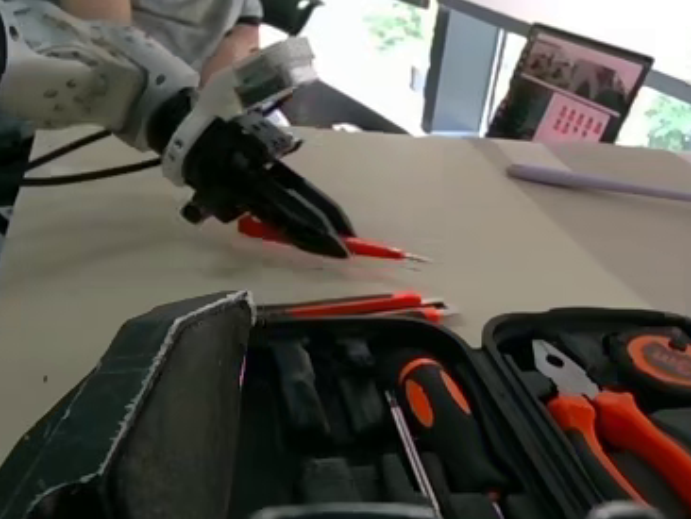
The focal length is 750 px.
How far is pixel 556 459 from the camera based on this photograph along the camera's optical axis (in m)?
0.28

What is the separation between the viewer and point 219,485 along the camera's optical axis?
83 millimetres

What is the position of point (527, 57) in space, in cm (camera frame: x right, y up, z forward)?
(30.6, 33.9, 123.2)

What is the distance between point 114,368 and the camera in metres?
0.07

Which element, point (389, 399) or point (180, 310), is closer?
point (180, 310)

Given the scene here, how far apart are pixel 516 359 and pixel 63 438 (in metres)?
0.32

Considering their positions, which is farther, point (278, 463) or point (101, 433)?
point (278, 463)

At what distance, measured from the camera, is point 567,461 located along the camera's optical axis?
0.900ft

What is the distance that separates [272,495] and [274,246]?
0.24 meters

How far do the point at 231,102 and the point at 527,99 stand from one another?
2.891ft

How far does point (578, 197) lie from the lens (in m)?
0.67

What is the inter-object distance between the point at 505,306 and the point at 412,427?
0.17 meters

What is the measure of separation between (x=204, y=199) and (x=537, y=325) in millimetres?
209

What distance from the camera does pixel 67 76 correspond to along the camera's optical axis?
0.42 meters

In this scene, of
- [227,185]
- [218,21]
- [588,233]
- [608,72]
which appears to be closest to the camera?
[227,185]

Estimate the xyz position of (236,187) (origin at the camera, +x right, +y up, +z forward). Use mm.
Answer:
(-62, 42, 450)

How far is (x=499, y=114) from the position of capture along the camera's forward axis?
1.27 m

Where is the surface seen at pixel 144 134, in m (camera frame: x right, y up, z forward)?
(-0.119, 0.075, 0.469)

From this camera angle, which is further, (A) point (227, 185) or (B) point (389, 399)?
(A) point (227, 185)

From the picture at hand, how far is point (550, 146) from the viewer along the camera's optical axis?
0.80m

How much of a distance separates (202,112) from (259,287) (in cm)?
10.3

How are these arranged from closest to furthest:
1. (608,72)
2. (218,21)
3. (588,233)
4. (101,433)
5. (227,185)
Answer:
(101,433), (227,185), (588,233), (608,72), (218,21)

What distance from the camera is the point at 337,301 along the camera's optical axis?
41.0 centimetres
